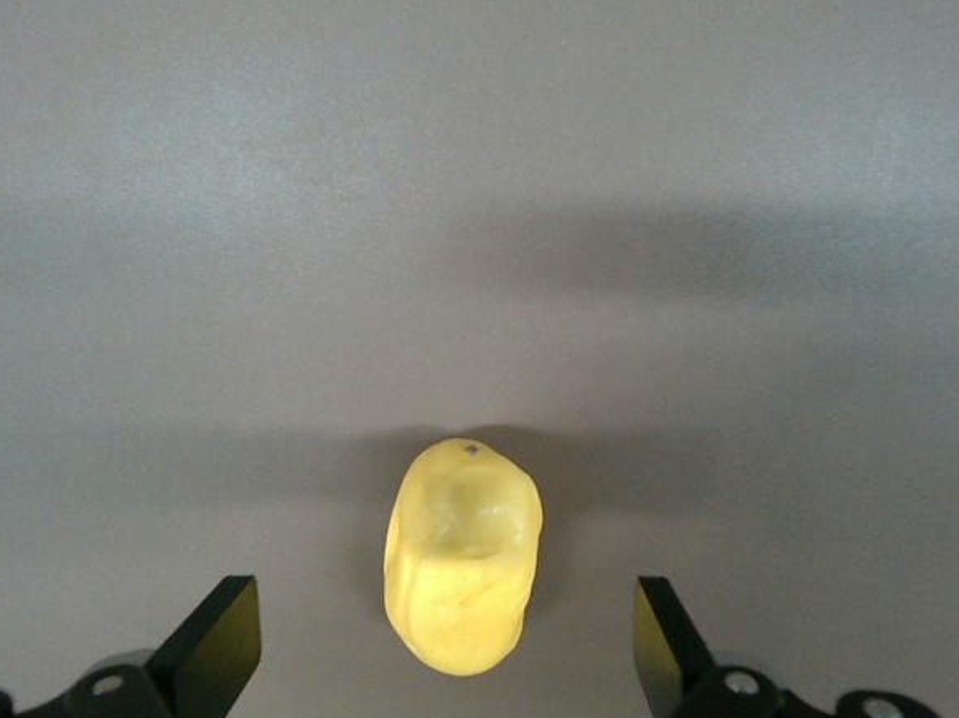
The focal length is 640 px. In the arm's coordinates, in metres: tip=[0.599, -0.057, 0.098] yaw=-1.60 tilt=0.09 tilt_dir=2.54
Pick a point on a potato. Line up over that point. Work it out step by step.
Potato: pixel (462, 555)
Where the gripper would land: (464, 538)
Offset right in the image ≈ -0.001 m
Offset up in the image ≈ -0.005 m
Image right, in the arm's axes = (cos(yaw), sin(yaw)) = (cos(-1.60), sin(-1.60)) = (-0.029, -1.000)
Image up, in the arm's axes = (-sin(yaw), cos(yaw)) = (1.000, -0.029)
Move = offset right · image right + offset up · image up = -0.001 · (-0.029, -1.000) + (-0.005) · (1.000, -0.029) = (-0.005, 0.001) m
Target = tip + move = (0.599, -0.057) + (-0.005, 0.001) = (0.594, -0.056) m
Distance to move = √((-0.005)² + 0.001²) = 0.005 m
Already lined up (within 0.02 m)? 0.005 < 0.02, so yes
